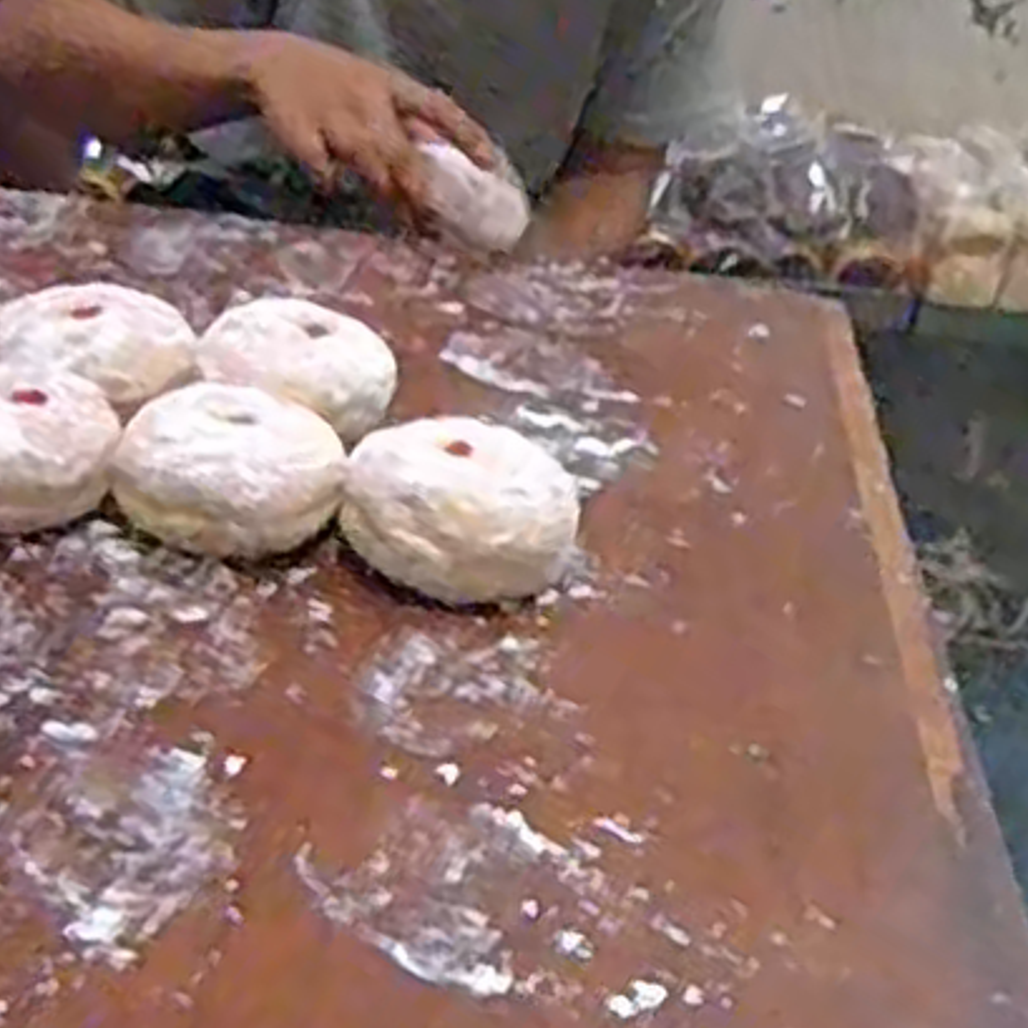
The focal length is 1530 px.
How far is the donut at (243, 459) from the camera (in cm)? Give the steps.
Opposite edges: (110, 469), (346, 469)
True span: about 8.9 cm
Apparent span = 346 - 110 = 236 px
Distance = focal length * true span / apparent span = 1530 * 8.9 / 236 = 57.7 cm
